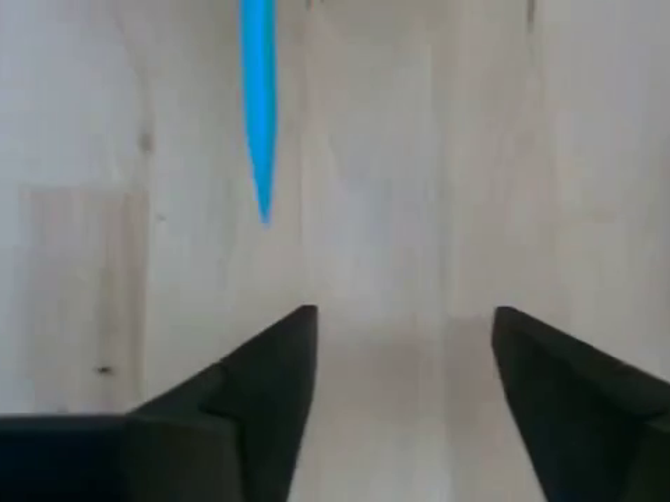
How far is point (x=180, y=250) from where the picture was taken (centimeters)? 13.7cm
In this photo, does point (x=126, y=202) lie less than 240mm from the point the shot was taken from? yes
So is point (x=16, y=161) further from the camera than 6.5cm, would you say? yes
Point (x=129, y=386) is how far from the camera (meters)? 0.131m
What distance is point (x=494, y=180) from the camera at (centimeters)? 15.2cm
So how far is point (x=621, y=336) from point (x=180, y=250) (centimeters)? 14.9cm
